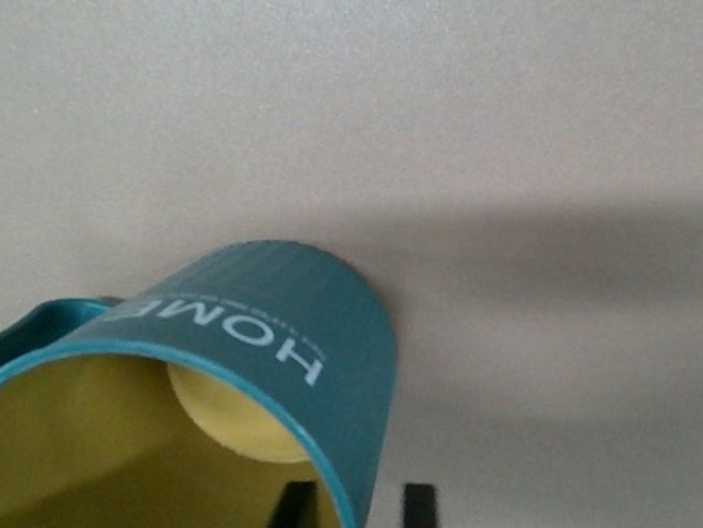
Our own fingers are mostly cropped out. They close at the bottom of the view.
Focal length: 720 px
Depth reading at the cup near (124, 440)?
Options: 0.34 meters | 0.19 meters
0.19 meters
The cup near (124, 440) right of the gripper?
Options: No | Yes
No
